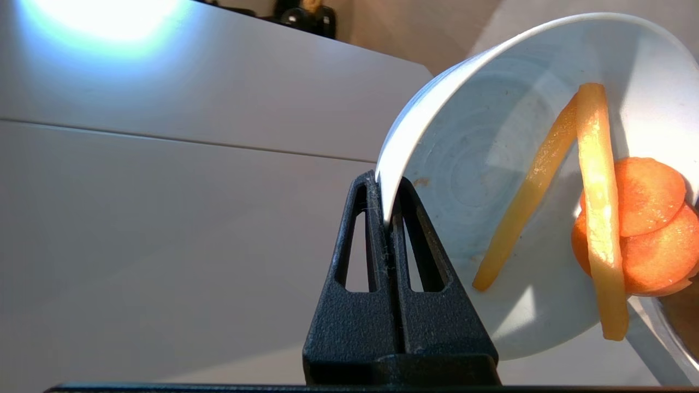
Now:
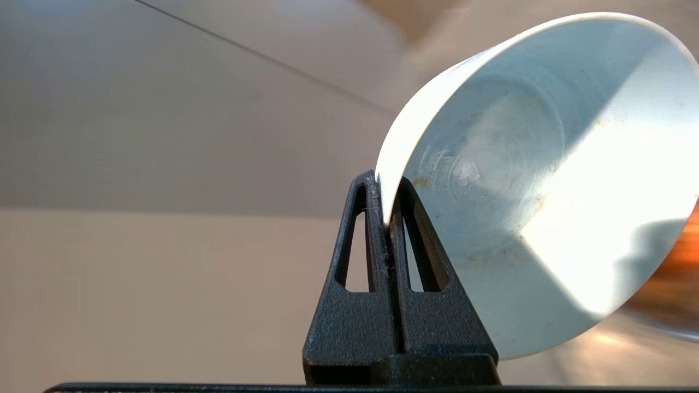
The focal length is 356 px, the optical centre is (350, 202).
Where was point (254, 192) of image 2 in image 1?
[290, 319]
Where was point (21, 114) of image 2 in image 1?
[35, 304]
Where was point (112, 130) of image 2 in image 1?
[126, 293]
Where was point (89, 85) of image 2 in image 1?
[107, 246]
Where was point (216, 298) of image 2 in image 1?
out of view
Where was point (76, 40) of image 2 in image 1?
[98, 200]
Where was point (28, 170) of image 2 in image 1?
[33, 370]
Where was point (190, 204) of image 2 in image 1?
[212, 359]
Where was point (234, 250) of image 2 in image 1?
out of view
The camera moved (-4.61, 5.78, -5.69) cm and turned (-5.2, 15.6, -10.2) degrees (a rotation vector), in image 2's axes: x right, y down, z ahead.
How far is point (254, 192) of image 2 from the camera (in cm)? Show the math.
Same point in image 1: (290, 319)
Lens distortion: small
Corrected for the turn = (290, 319) rotated by (5.2, -15.6, 10.2) degrees = (167, 271)
Parallax in x = 167 − 254 = -87 px
Pixels from centre = 167 − 350 = -183 px
Depth = (focal length × move right − pixels from centre × move ahead) ÷ parallax = (356 × (-4.61) − (-183) × (-5.69)) ÷ (-87) = (-1641.16 − 1041.27) ÷ (-87) = -2682.43 ÷ (-87) = 30.8 cm
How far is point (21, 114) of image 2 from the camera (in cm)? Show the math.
Same point in image 1: (35, 304)
Lens distortion: small
Corrected for the turn = (35, 304) rotated by (5.2, -15.6, 10.2) degrees = (-208, 214)
Parallax in x = -208 − 21 = -229 px
Pixels from centre = -208 − 350 = -558 px
Depth = (focal length × move right − pixels from centre × move ahead) ÷ parallax = (356 × (-4.61) − (-558) × (-5.69)) ÷ (-229) = (-1641.16 − 3175.02) ÷ (-229) = -4816.18 ÷ (-229) = 21.0 cm
